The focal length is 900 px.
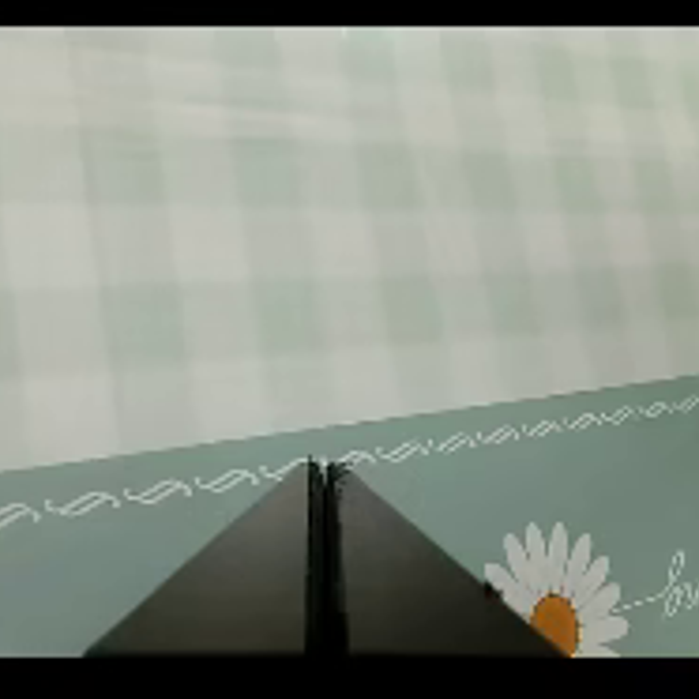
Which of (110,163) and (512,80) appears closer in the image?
(110,163)

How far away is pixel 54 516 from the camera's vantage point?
1.218 feet

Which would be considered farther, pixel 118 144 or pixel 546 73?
pixel 546 73

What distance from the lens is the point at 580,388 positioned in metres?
0.547

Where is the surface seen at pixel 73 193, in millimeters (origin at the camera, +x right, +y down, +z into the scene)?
(-123, -69, 400)

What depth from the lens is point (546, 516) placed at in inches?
20.27

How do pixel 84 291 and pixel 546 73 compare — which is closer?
pixel 84 291

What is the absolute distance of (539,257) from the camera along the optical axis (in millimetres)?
549

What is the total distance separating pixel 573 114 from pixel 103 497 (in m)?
0.389

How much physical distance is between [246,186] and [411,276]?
0.105 meters

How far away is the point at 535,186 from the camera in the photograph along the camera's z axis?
55.8 cm

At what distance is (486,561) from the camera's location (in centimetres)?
48.8

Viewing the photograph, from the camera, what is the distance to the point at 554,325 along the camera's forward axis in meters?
0.545

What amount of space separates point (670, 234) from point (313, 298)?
0.959 ft

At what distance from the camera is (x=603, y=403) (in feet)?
1.823

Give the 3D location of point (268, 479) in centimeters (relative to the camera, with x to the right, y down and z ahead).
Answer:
(-3.8, 6.1, 42.6)

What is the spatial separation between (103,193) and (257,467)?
0.145 meters

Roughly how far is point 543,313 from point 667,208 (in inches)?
5.94

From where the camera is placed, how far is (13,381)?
0.372 meters

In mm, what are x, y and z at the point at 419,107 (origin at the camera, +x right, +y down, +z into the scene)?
(40, -139, 519)

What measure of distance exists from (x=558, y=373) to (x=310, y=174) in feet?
0.630
